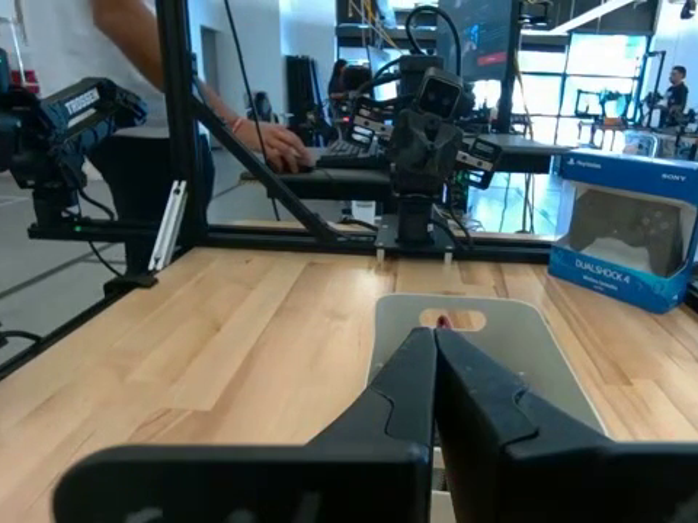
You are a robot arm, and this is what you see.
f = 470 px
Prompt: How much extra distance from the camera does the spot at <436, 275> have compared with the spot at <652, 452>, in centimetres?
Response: 65.6 centimeters.

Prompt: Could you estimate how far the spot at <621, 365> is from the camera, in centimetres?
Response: 45.1 centimeters.

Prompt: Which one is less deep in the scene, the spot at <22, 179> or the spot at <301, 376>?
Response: The spot at <301, 376>.

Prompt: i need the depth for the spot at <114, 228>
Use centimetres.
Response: 83.3 centimeters.

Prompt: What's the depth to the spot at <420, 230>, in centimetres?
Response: 75.3 centimeters.

